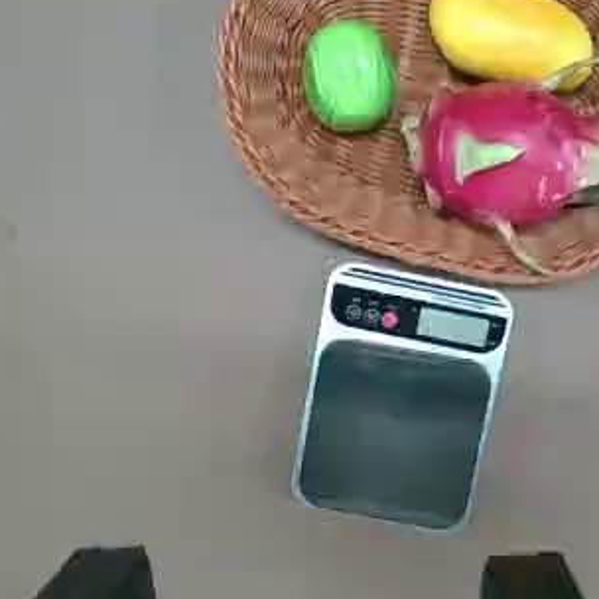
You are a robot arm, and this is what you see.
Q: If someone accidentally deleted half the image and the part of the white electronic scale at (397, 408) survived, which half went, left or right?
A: left
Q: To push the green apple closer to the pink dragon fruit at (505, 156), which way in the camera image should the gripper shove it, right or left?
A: right
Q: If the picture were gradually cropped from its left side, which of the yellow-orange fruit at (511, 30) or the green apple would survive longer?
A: the yellow-orange fruit
